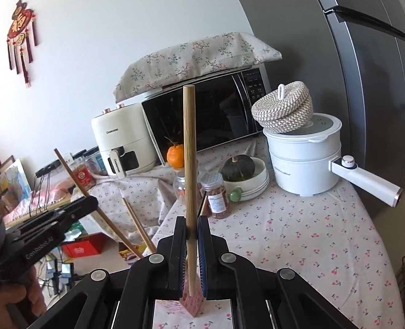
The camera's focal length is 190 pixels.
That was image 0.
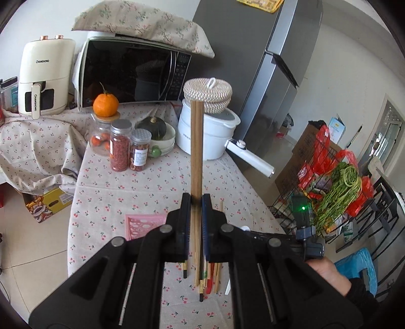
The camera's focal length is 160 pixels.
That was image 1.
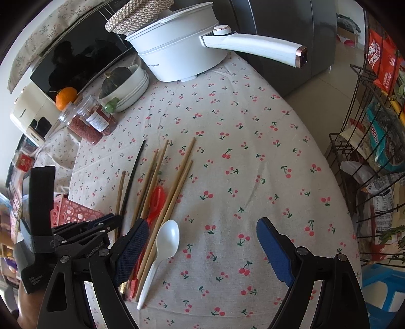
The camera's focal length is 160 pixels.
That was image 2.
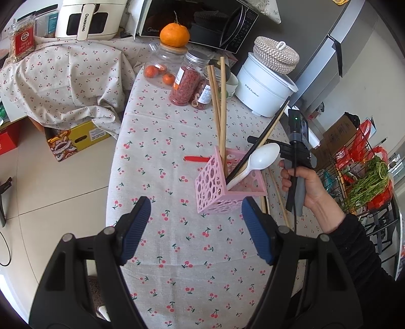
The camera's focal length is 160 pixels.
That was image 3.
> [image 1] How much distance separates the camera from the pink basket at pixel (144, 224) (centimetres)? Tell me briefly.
Around 25.6 cm.
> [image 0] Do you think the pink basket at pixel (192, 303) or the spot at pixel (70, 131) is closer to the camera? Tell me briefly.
Closer: the pink basket at pixel (192, 303)
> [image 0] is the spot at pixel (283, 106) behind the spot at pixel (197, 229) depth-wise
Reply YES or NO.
YES
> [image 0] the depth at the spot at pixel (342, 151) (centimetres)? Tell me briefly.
53.3 cm, roughly.
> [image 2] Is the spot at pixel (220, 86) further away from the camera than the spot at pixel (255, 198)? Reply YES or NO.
YES
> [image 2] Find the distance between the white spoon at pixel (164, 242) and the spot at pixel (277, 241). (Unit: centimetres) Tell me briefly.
Just about 14.9 cm.
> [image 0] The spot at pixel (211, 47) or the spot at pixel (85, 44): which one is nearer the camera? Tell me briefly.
I'd say the spot at pixel (211, 47).
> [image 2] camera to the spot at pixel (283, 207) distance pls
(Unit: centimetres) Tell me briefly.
About 16.4 cm.
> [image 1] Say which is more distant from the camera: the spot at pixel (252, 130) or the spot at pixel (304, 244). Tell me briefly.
The spot at pixel (252, 130) is more distant.
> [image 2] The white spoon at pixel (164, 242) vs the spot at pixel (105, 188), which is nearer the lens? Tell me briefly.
That's the white spoon at pixel (164, 242).
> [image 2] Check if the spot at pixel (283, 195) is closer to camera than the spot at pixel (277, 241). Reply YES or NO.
NO
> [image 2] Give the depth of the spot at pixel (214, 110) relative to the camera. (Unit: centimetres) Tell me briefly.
Looks like 26.3 cm.
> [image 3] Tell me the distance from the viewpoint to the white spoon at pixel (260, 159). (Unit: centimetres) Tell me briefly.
Close to 20.7 cm.
